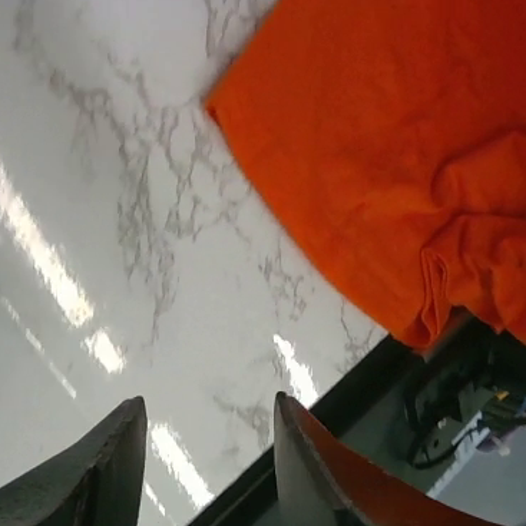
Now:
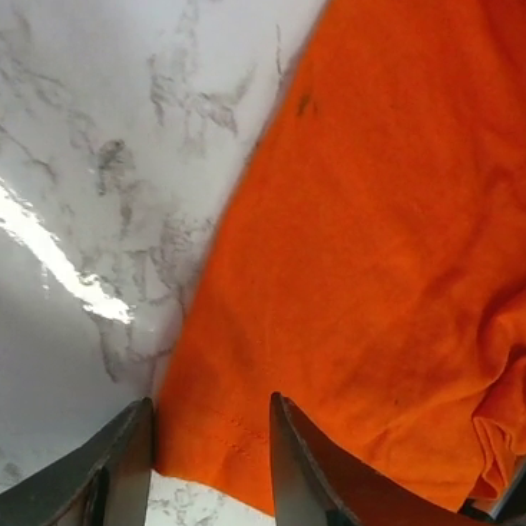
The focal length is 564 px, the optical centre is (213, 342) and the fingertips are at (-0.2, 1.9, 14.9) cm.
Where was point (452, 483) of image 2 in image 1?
[400, 301]
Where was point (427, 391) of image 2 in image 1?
[393, 188]
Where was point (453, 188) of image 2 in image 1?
[429, 55]
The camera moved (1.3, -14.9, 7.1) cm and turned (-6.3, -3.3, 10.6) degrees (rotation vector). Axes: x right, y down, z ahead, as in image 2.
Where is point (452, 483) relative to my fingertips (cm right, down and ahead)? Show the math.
Same point in image 1: (400, 301)
Lens distortion: small
Corrected for the turn = (400, 301) rotated by (6.3, 3.3, -10.6) degrees = (423, 198)
Parallax in y = 198 - 483 = -285 px
Pixels from centre = 198 - 342 = -144 px
Depth = (focal length * move down - pixels from centre * move ahead) / parallax = (564 * (-14.9) - (-144) * 7.1) / (-285) = (-8403.6 - (-1022.4)) / (-285) = -7381.2 / (-285) = 25.9 cm
Right of the camera ≈ 11.1 cm
Down from the camera ≈ 6.6 cm
From the fingertips = (right, down, depth) - fingertips = (11.1, 6.6, 25.9) - (-0.2, 1.9, 14.9) = (11.3, 4.7, 11.0) cm
Between the fingers? no
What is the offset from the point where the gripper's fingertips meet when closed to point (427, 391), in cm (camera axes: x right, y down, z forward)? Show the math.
Same point in image 1: (393, 188)
Lens distortion: small
Corrected for the turn = (393, 188) rotated by (6.3, 3.3, -10.6) degrees = (398, 80)
Parallax in y = 80 - 391 = -311 px
Pixels from centre = 80 - 342 = -262 px
Depth = (focal length * move down - pixels from centre * move ahead) / parallax = (564 * (-14.9) - (-262) * 7.1) / (-311) = (-8403.6 - (-1860.2)) / (-311) = -6543.4 / (-311) = 21.0 cm
Right of the camera = (x - centre x) * depth / focal length = (427 - 213) * 21.0 / 564 = 8.0 cm
Down from the camera = (y - centre y) * depth / focal length = (391 - 342) * 21.0 / 564 = 1.8 cm
From the fingertips = (right, down, depth) - fingertips = (8.0, 1.8, 21.0) - (-0.2, 1.9, 14.9) = (8.2, -0.1, 6.1) cm
Between the fingers? no
